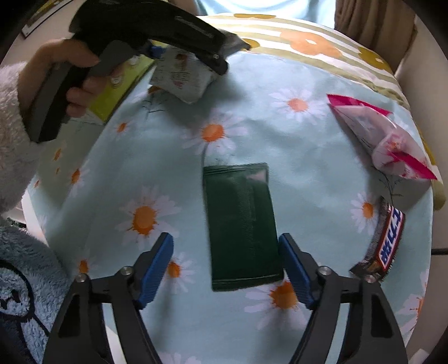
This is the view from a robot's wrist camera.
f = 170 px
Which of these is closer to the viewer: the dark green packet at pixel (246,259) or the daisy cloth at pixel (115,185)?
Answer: the dark green packet
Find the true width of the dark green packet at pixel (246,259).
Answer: 1.9 in
